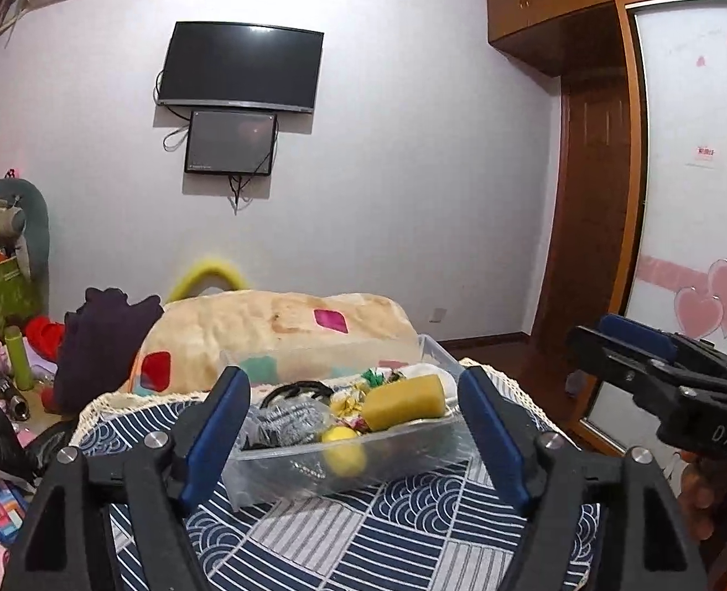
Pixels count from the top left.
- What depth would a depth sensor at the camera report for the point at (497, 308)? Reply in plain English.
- Depth: 7.3 feet.
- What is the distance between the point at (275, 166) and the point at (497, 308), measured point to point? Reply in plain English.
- It's about 5.5 feet.
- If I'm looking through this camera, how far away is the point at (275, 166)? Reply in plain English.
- 4.7 feet or so.
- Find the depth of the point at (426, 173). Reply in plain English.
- Its depth is about 5.6 feet.
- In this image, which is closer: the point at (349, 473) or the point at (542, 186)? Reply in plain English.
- Should be the point at (349, 473).
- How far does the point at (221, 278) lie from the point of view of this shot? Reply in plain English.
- Approximately 4.9 feet.
